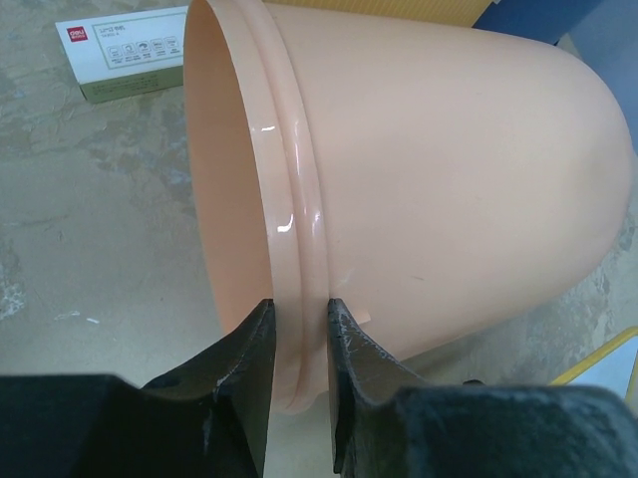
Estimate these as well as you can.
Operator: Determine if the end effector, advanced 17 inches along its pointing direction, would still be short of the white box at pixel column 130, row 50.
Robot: No.
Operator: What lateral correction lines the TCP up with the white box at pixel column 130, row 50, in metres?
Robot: 0.154 metres to the left.
